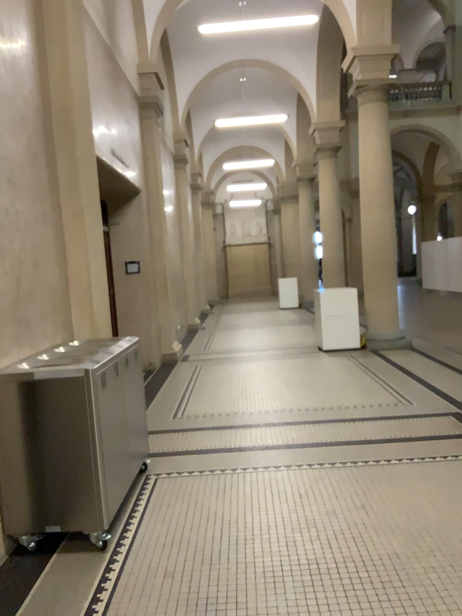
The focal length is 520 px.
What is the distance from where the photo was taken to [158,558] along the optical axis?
2.68 meters

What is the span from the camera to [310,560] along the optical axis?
2562 millimetres

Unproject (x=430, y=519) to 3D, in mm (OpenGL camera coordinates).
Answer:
(1096, -1178, -2850)

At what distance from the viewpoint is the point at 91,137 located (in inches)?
177

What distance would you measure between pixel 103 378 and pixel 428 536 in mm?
1953

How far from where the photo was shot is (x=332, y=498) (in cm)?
319

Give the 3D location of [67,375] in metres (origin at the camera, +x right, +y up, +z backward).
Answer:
(-0.86, -0.36, -2.71)

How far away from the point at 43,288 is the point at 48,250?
31 cm

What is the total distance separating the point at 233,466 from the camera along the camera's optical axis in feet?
12.4

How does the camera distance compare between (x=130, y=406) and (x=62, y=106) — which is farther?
(x=62, y=106)

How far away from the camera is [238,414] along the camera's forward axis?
194 inches

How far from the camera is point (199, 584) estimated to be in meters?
2.45

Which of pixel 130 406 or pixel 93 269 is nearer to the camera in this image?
pixel 130 406

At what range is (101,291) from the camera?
4.41 meters

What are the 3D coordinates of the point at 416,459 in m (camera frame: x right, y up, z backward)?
(1.32, -1.09, -3.69)

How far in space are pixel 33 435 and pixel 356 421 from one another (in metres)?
2.76

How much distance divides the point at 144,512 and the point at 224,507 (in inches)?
19.1

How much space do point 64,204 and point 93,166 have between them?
61 centimetres

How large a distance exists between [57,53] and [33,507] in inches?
132

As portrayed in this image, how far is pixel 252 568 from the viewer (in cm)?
255
